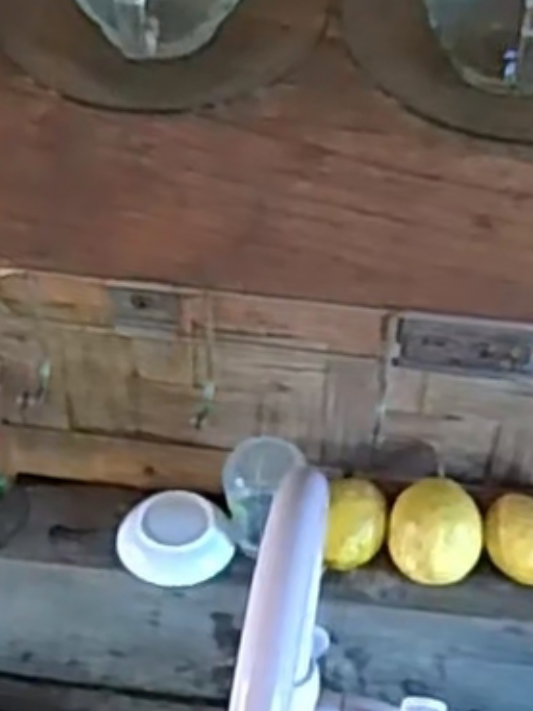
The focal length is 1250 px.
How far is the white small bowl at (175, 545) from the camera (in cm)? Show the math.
Edges: (115, 543), (234, 543)
Actual size ≈ 7.2 cm
Apparent size = 234 - 115 = 119 px
Distance = focal length * actual size / apparent size = 1250 * 7.2 / 119 = 75.6 cm
